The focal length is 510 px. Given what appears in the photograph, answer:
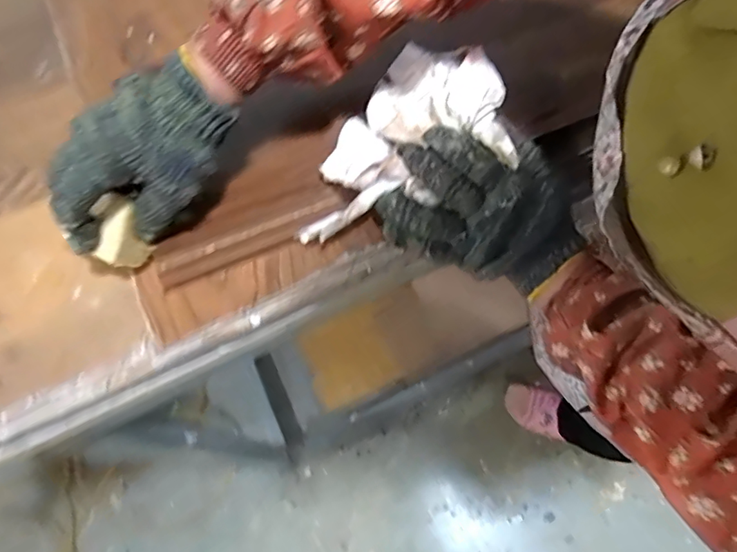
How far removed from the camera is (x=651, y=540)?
1.047 meters

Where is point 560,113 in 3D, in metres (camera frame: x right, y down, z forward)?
(0.148, -0.125, 0.387)

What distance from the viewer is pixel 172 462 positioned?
1.136 m

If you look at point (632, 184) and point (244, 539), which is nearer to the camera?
point (632, 184)

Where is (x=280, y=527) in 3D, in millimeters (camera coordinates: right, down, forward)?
(-191, 549, 1105)

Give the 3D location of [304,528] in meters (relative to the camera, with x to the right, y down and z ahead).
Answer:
(-0.139, 0.549, 1.099)

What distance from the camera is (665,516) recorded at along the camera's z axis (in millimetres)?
1059

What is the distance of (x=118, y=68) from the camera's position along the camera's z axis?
47.2cm

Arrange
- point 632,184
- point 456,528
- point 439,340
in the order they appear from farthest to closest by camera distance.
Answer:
point 439,340 → point 456,528 → point 632,184

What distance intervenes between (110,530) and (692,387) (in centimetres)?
119.9

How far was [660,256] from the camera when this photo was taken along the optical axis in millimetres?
254

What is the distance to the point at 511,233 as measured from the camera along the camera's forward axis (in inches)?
14.32

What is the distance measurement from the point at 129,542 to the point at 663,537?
112.8 centimetres

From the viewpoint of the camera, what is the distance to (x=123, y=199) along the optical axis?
34.7 cm

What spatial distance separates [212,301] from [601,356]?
27.2 cm

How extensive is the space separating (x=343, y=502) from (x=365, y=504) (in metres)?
0.048

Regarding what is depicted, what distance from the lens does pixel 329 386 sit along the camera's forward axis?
1.160 metres

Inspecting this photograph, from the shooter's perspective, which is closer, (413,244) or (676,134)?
(676,134)

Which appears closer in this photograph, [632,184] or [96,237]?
[632,184]

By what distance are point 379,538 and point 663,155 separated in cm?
103.6

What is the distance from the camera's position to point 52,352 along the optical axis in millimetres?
371

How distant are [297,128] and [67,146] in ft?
0.716

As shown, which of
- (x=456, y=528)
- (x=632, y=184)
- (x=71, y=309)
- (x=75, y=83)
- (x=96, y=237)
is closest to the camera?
(x=632, y=184)
